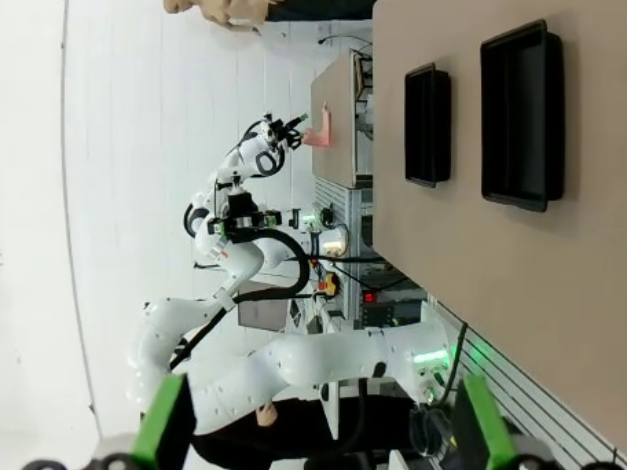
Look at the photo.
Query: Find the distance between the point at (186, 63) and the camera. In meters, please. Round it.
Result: ~3.37 meters
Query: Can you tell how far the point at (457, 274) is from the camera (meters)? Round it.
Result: ~0.71 meters
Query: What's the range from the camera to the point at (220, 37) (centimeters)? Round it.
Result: ~339 centimeters
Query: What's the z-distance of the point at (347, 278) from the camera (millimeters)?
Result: ~2226 millimeters
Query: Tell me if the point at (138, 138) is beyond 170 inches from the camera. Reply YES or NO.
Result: NO
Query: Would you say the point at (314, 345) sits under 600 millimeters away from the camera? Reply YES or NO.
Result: NO
